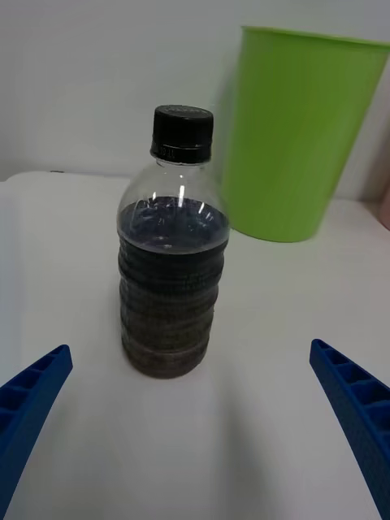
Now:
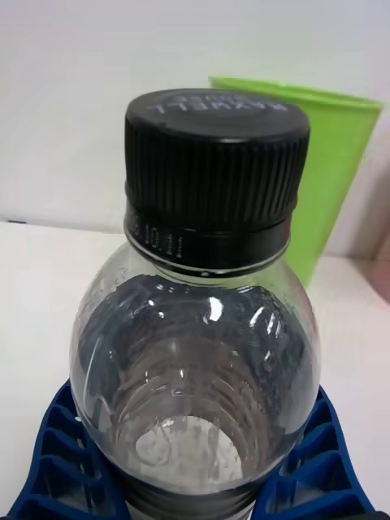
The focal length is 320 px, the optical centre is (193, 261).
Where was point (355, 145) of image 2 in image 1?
[368, 81]
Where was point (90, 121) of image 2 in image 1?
[128, 74]
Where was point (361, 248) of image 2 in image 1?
[372, 191]
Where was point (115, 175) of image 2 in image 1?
[150, 126]
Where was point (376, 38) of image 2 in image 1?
out of view
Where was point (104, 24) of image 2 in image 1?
out of view
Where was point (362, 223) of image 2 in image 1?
[373, 168]
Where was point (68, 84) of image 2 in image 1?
[109, 39]
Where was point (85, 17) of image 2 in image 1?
out of view
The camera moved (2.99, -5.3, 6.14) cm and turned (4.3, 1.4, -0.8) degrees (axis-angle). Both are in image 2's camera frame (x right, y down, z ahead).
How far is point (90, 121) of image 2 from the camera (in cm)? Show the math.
Match in image 1: (128, 74)
Lens distortion: small
Corrected for the turn = (128, 74) rotated by (-4.3, -1.4, 0.8) degrees = (125, 103)
Shift in x = 125 - 90 = 35 px
Pixels from centre = 125 - 193 = -68 px
Depth = (focal length * move right - pixels from centre * move ahead) / shift = (320 * 2.99 - (-68) * 6.14) / 35 = (956.8 - (-417.52)) / 35 = 1374.32 / 35 = 39.3 cm
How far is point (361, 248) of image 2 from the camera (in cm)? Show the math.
Match in image 1: (372, 191)
Lens distortion: small
Corrected for the turn = (372, 191) rotated by (-4.3, -1.4, 0.8) degrees = (360, 219)
Shift in y = 219 - 248 = -29 px
Pixels from centre = 219 - 261 = -42 px
Depth = (focal length * move down - pixels from centre * move ahead) / shift = (320 * (-5.3) - (-42) * 6.14) / (-29) = (-1696 - (-257.88)) / (-29) = -1438.12 / (-29) = 49.6 cm
